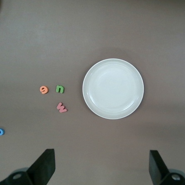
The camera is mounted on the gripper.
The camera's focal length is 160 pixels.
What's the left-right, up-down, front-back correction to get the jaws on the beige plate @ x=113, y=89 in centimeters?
1.2 cm to the right, 3.5 cm up and 38.1 cm forward

